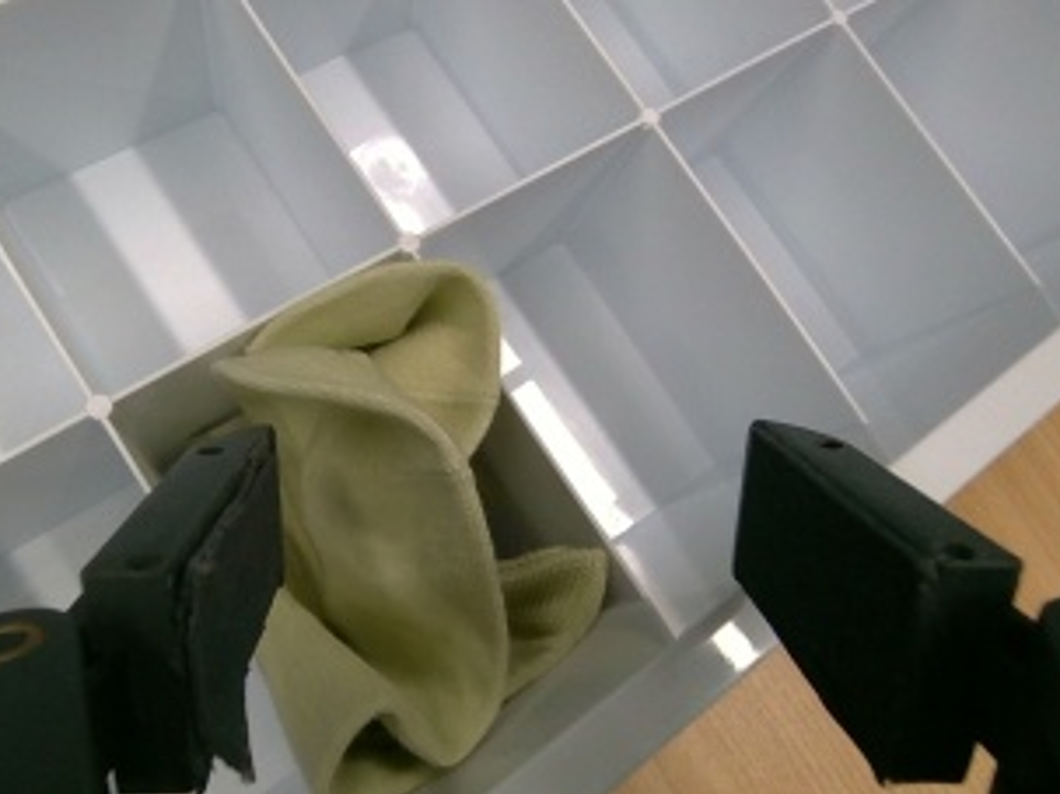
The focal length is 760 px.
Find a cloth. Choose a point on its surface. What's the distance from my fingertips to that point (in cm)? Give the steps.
Where the fingertips would meet: at (510, 463), depth ≈ 11.2 cm
Cloth: at (418, 627), depth ≈ 10.9 cm
Ahead = object depth - fingertip depth = 10.9 - 11.2 = -0.3 cm
Right of the fingertips ≈ -1.3 cm
Down from the fingertips ≈ 2.3 cm
Straight-line distance = sqrt(ahead^2 + right^2 + down^2) = sqrt((-0.3)^2 + (-1.3)^2 + 2.3^2) = 2.7 cm
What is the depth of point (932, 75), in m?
0.204
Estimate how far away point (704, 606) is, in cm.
10.2
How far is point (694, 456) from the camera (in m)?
0.190
